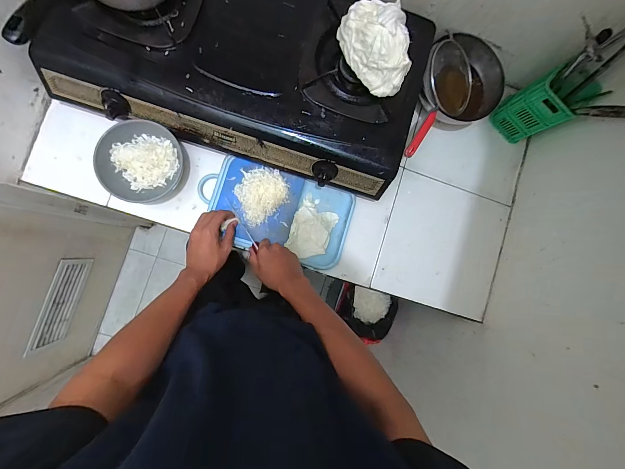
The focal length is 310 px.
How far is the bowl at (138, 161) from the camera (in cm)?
63.0
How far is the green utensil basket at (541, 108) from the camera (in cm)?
68.9
